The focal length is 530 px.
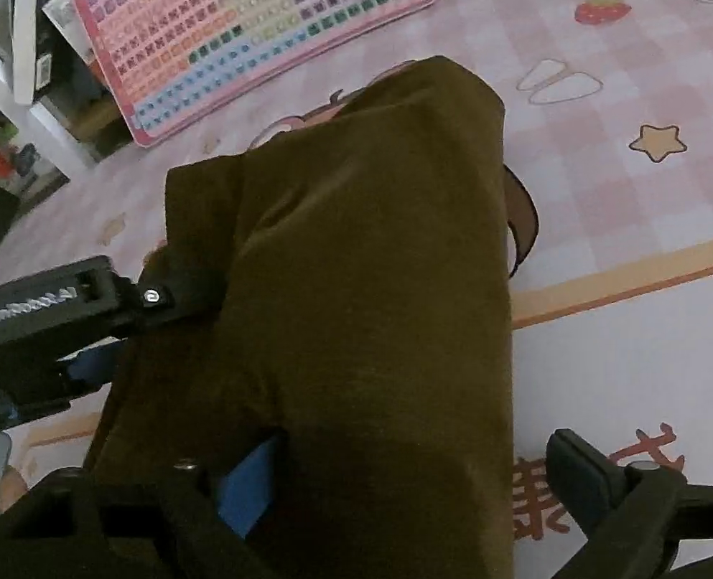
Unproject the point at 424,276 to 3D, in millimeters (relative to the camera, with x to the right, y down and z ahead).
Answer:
(17, -3, 131)

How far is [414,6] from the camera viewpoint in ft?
1.26

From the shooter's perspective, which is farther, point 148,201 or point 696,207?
point 148,201

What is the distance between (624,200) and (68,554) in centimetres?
21.2

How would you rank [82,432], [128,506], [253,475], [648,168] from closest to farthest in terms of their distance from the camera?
1. [128,506]
2. [253,475]
3. [648,168]
4. [82,432]

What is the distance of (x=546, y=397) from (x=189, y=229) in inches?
6.11

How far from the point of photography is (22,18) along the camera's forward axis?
419 mm

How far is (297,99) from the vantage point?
0.38 meters

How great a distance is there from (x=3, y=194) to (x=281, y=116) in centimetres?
55.7

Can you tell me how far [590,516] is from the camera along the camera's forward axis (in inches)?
3.62

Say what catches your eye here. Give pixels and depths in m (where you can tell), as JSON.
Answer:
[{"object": "mat", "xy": [683, 71], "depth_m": 0.219}, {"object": "garment", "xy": [360, 279]}]

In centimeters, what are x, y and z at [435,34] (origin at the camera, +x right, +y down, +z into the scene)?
(5.2, -18.2, 34.9)

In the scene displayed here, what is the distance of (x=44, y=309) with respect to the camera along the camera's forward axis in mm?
144

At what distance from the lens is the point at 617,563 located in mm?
57

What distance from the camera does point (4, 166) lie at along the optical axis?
608 millimetres

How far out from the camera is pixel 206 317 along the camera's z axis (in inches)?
7.94

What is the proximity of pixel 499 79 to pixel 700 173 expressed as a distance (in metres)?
0.13

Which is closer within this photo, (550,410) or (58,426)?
(550,410)
